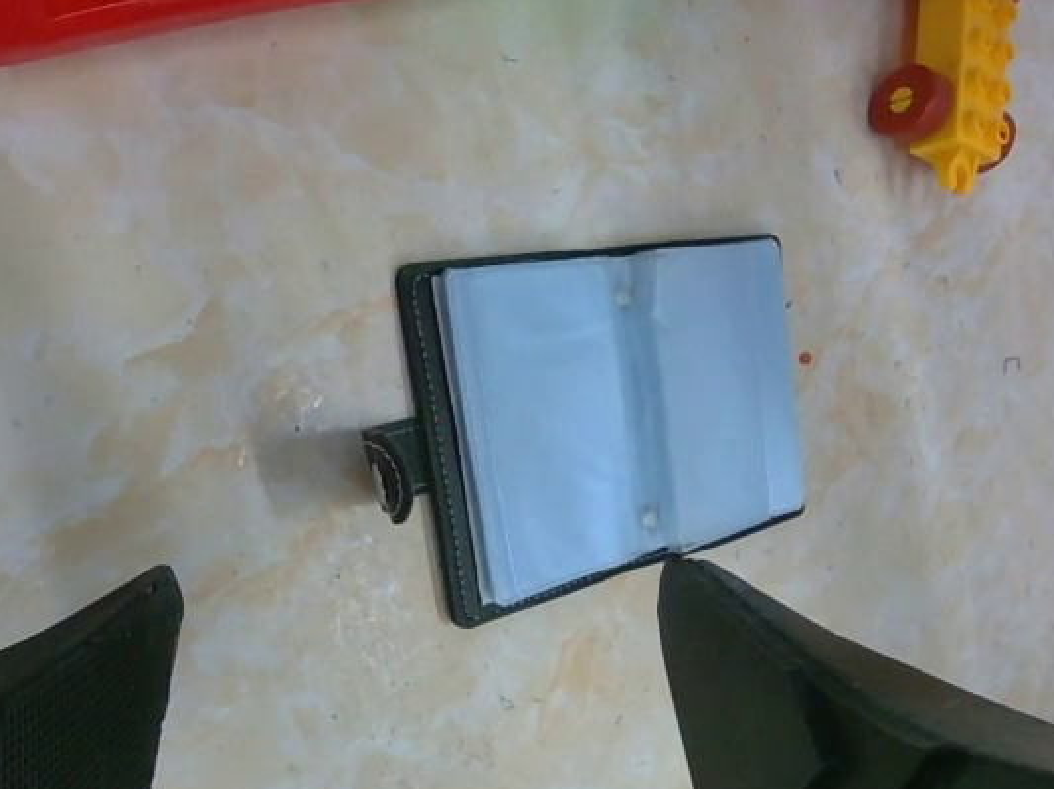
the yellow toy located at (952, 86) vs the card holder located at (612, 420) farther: The yellow toy.
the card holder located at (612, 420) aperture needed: 10 centimeters.
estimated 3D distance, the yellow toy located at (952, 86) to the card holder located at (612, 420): 20 centimeters.
